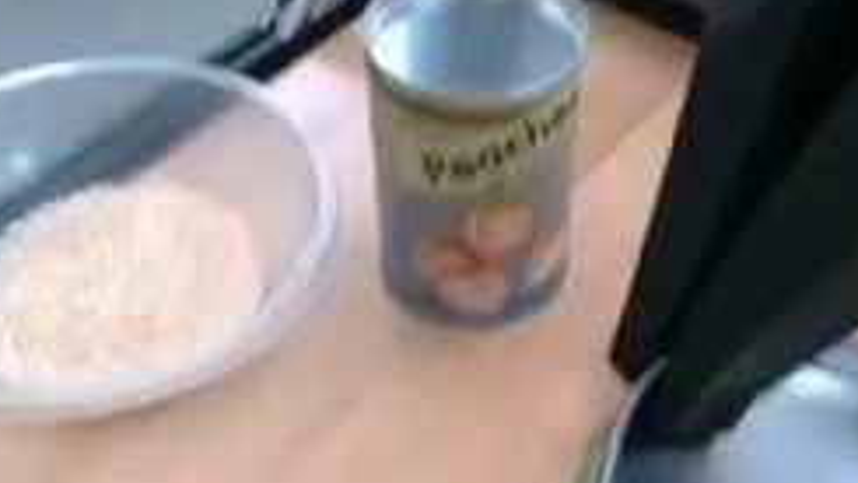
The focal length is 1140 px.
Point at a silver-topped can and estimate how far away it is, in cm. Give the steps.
Location: (478, 29)
Endpoints: (376, 143), (572, 143)
Span in pixels = 572 - 376 = 196 px
Physical span ~ 5.9 cm
Depth = focal length * physical span / span in pixels = 1140 * 5.9 / 196 = 34.3 cm
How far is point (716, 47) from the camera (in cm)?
11.1
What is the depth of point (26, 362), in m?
0.36
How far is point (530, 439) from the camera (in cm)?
36.3
